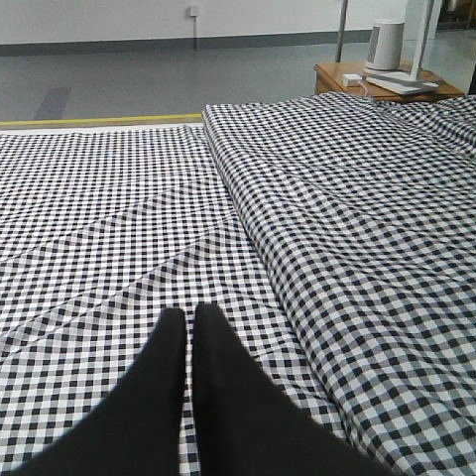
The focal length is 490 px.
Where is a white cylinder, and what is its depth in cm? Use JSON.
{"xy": [387, 35], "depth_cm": 187.6}
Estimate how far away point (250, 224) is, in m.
0.926
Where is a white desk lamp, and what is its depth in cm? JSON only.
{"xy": [405, 83], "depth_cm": 177.1}
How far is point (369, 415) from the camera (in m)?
0.528
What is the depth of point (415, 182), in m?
0.946
